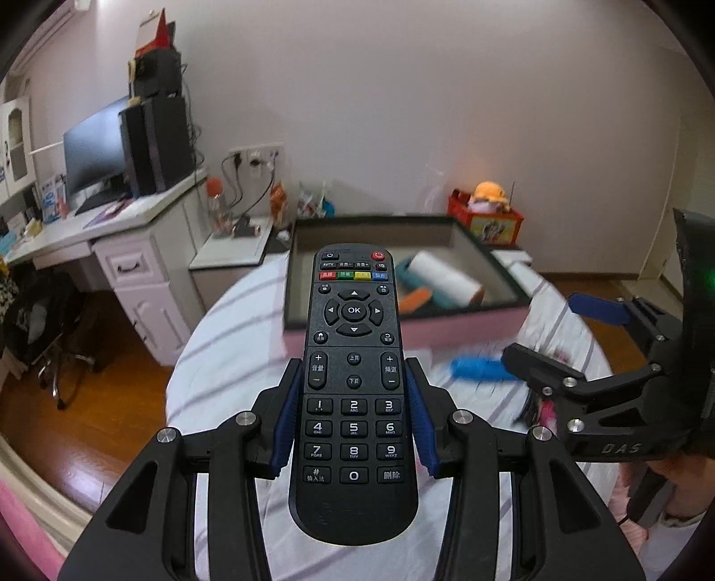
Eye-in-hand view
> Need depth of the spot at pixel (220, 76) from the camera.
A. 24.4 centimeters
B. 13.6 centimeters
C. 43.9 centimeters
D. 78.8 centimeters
D.
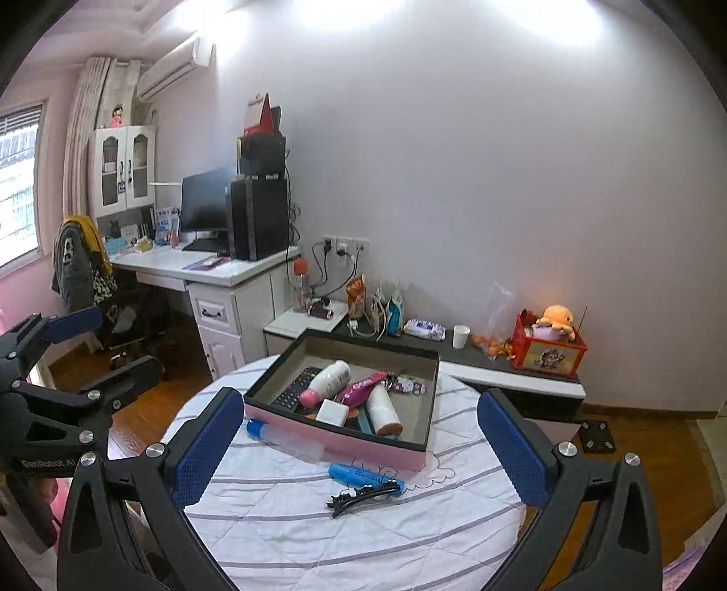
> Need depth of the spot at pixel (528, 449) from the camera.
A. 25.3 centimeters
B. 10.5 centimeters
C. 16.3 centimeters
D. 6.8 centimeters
D.
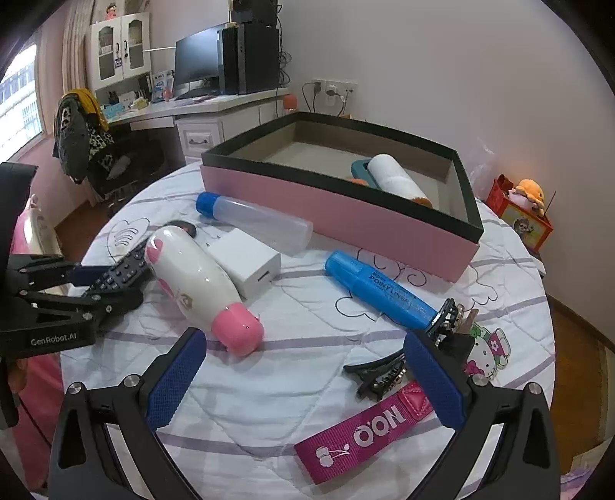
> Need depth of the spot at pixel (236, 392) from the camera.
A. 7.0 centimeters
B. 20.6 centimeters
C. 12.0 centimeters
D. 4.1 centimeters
C.
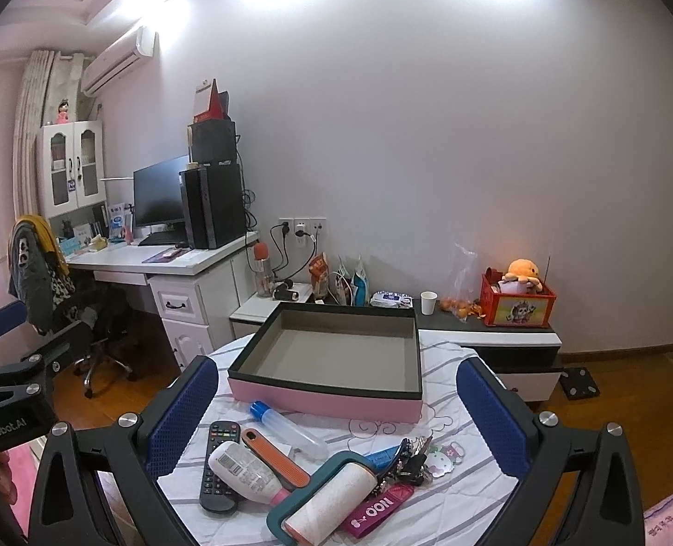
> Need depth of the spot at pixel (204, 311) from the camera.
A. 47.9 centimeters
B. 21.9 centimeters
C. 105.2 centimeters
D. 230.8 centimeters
C.
